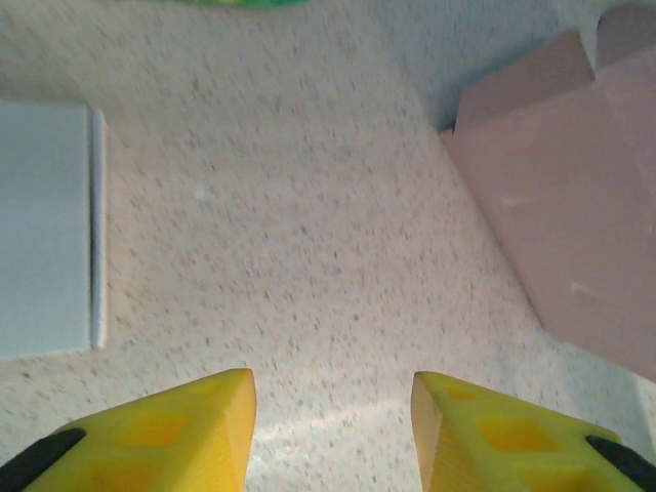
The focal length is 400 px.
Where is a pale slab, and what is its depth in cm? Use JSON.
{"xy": [46, 227], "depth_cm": 20.2}
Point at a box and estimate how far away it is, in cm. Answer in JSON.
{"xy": [574, 227], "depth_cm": 24.3}
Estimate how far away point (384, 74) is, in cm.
30.5
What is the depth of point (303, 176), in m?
0.281
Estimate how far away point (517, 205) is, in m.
0.283
